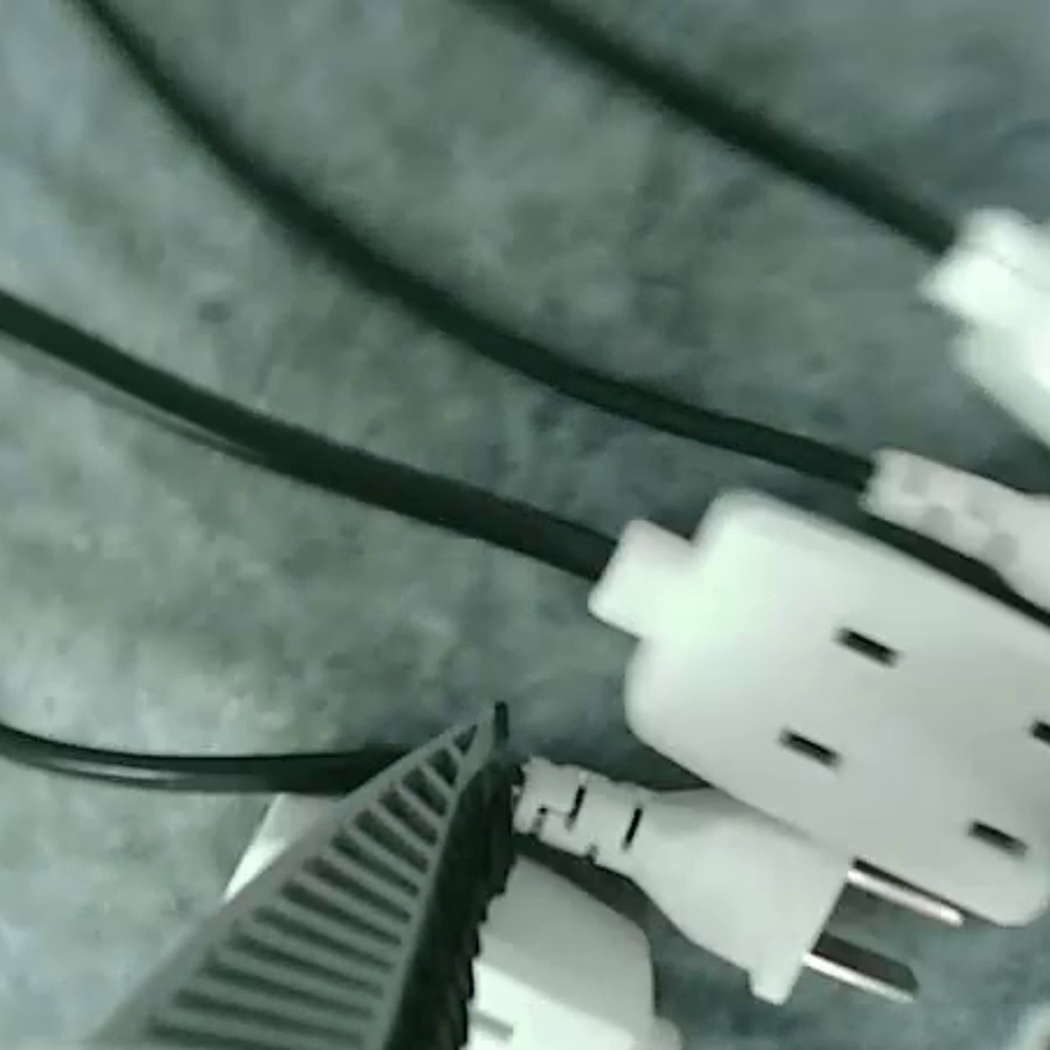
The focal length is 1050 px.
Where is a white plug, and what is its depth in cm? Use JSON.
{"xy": [732, 872], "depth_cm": 11.6}
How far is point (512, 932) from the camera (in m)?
0.116
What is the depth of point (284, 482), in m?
0.119
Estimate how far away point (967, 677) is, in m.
0.104
